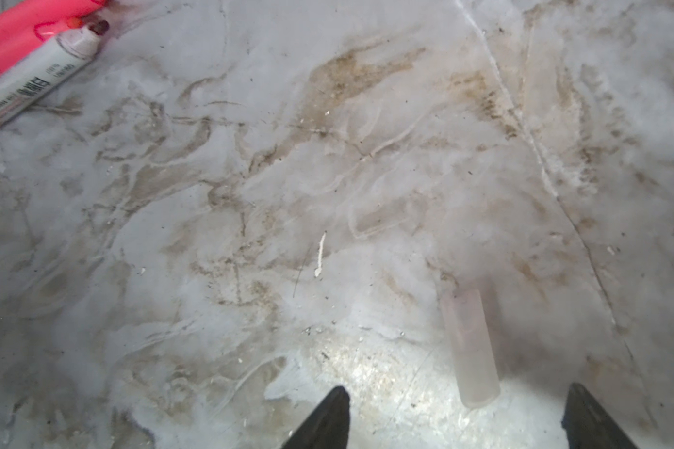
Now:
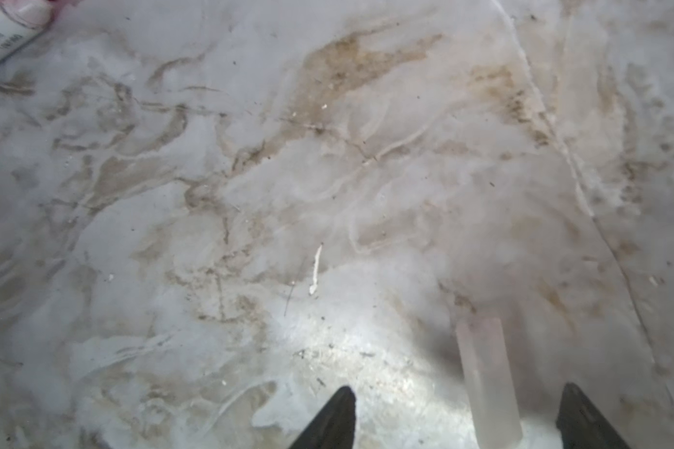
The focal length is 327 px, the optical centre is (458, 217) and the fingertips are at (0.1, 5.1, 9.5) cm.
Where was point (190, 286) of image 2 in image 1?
[211, 275]
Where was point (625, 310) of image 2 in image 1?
[588, 277]
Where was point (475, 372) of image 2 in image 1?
[459, 338]
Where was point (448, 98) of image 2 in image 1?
[431, 100]
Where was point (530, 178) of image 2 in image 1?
[502, 166]
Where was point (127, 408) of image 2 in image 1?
[154, 388]
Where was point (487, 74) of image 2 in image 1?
[464, 79]
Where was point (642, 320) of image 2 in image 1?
[602, 285]
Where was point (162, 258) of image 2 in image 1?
[188, 251]
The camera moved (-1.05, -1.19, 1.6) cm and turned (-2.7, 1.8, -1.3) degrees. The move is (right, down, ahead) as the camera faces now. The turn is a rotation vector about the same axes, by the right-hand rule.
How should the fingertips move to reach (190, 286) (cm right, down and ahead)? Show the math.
In image 1: (211, 275)
Lens distortion: small
With the camera's turn undone = (211, 275) rotated by (2.7, -1.8, 1.3) degrees = (195, 255)
Shift in y = 255 - 286 = -31 px
Pixels from centre = 255 - 217 = 38 px
Depth = (focal length × move down - pixels from centre × move ahead) / shift = (327 × (-1.19) - 38 × 1.6) / (-31) = (-389.13 - 60.8) / (-31) = -449.93 / (-31) = 14.5 cm
Right of the camera ≈ -11.9 cm
Down from the camera ≈ 2.9 cm
From the fingertips = (right, down, depth) - fingertips = (-11.9, 2.9, 14.5) - (0.1, 5.1, 9.5) = (-12.0, -2.2, 5.0) cm
Is that point where the fingertips would close? no
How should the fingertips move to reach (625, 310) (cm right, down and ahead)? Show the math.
In image 1: (588, 277)
Lens distortion: small
With the camera's turn undone = (588, 277) rotated by (2.7, -1.8, 1.3) degrees = (574, 263)
Shift in x = 574 - 625 = -51 px
Pixels from centre = 574 - 458 = 116 px
Depth = (focal length × move right - pixels from centre × move ahead) / shift = (327 × (-1.05) - 116 × 1.6) / (-51) = (-343.35 - 185.6) / (-51) = -528.95 / (-51) = 10.4 cm
Right of the camera ≈ 5.3 cm
Down from the camera ≈ 2.8 cm
From the fingertips = (right, down, depth) - fingertips = (5.3, 2.8, 10.4) - (0.1, 5.1, 9.5) = (5.2, -2.3, 0.9) cm
Is that point where the fingertips would close? no
